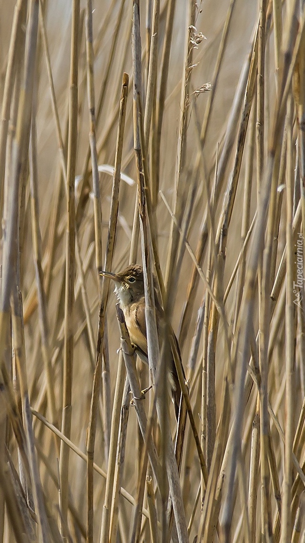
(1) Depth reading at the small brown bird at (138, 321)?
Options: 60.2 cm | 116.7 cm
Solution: 60.2 cm
